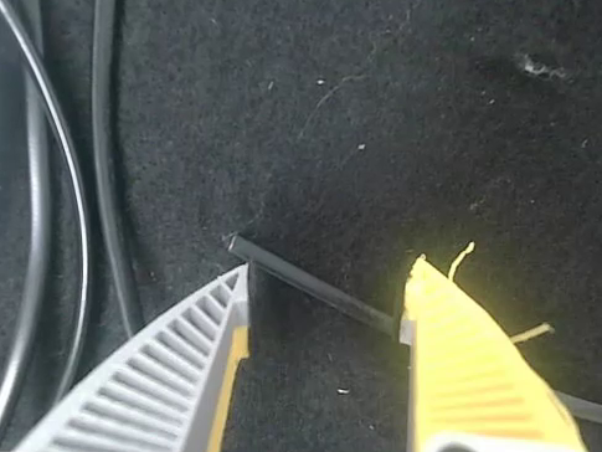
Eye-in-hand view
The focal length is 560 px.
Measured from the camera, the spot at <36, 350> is 0.135 meters away.
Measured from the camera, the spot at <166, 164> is 0.131 meters away.
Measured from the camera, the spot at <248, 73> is 0.129 meters away.
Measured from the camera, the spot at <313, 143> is 0.132 meters away.
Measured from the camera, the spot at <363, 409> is 0.144 meters away.
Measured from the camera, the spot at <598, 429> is 0.150 meters away.
